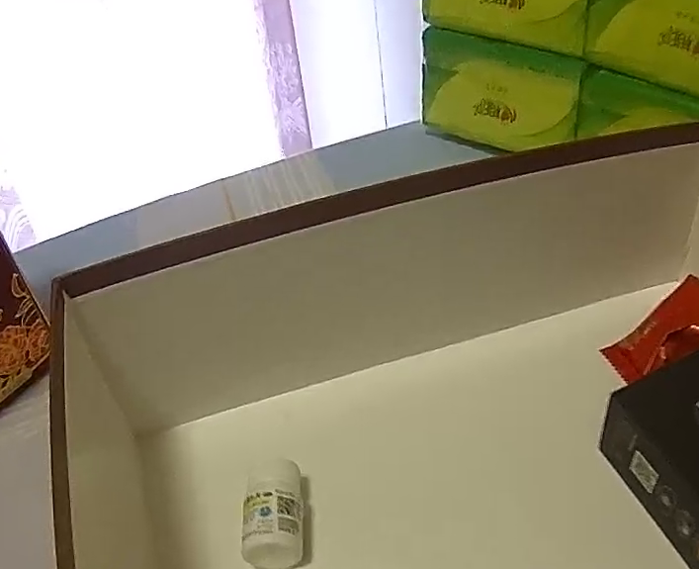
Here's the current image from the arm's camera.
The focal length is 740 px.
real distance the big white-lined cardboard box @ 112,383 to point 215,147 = 115.0 centimeters.
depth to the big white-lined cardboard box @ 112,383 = 35.4 centimeters.
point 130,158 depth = 138.8 centimeters.
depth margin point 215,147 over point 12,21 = 30.5 centimeters.
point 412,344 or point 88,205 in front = Point 412,344.
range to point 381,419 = 37.7 centimeters.
